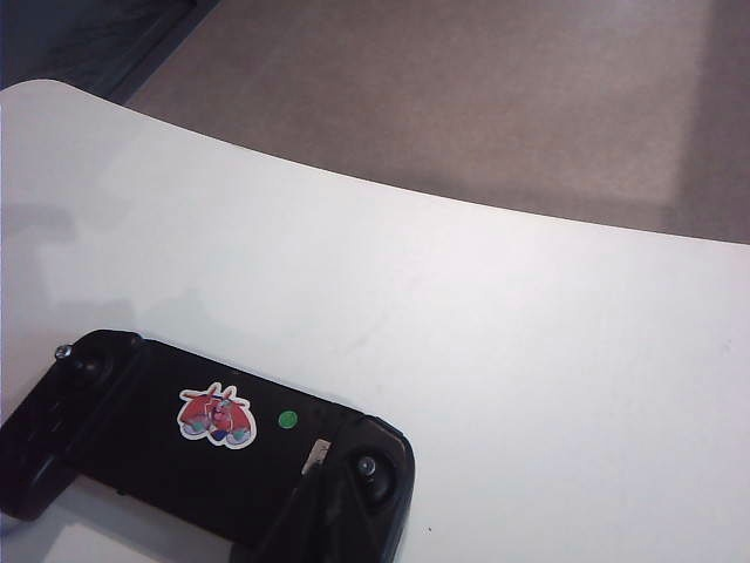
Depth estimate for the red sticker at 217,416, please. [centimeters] I'd estimate 27.8 centimeters.
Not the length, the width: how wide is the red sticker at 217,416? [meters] That'd be about 0.040 meters.
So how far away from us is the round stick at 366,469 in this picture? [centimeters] Roughly 24.3 centimeters from the viewpoint.
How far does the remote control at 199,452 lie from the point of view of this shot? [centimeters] 26.7 centimeters, roughly.
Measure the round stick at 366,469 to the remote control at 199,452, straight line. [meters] I'd say 0.087 meters.
